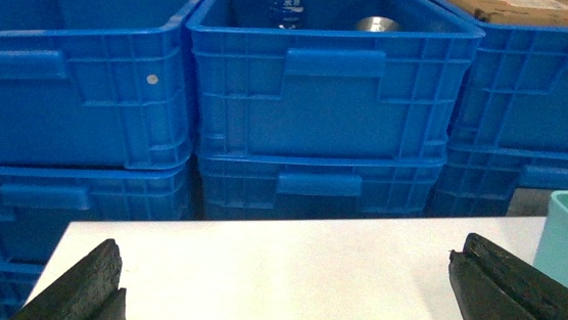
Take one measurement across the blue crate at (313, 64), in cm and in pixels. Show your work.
True span ≈ 29.3 cm
Edges: (196, 61), (464, 69)
Apparent span = √((464 − 196)² + (69 − 61)²) = 268 px
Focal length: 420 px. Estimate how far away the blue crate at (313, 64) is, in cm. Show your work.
Depth = focal length × true span / apparent span = 420 × 29.3 / 268 = 45.9 cm
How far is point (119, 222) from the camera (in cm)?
48.4
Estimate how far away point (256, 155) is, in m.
0.509
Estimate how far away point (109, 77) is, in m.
0.414
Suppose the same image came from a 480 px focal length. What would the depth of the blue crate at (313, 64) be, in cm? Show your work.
Depth = focal length × true span / apparent span = 480 × 29.3 / 268 = 52.5 cm
